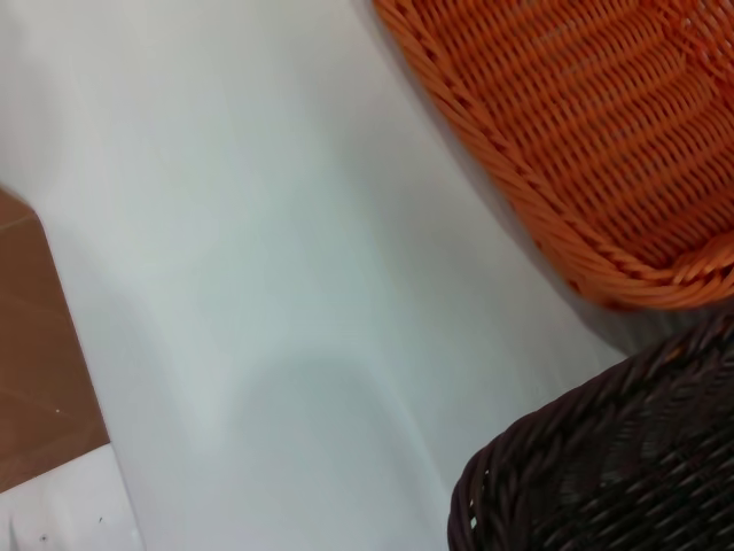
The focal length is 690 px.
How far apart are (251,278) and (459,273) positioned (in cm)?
10.2

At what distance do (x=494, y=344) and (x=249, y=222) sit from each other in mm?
137

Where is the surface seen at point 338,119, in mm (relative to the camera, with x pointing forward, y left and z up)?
(377, 19, 85)

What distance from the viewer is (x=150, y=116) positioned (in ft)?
1.240

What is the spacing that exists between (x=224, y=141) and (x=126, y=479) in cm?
17.6

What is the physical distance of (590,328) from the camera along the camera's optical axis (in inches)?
13.06

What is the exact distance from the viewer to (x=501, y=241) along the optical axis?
1.145 ft

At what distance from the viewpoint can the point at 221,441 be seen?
1.022 feet

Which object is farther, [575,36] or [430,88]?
[575,36]

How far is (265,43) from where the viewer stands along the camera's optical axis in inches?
15.61

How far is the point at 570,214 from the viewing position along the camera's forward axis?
0.264m

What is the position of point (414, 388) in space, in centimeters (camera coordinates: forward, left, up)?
(32.0, -1.8, -5.1)

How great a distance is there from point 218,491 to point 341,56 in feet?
0.788

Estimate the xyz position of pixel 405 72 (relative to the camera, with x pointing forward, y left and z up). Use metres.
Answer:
(0.389, -0.017, 0.114)

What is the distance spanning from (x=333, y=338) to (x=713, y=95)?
0.240m

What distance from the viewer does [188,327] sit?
13.06 inches

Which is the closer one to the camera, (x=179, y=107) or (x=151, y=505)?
(x=151, y=505)

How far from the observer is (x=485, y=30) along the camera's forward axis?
39.1cm

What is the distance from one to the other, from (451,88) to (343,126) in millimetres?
94

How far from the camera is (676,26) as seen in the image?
15.16 inches
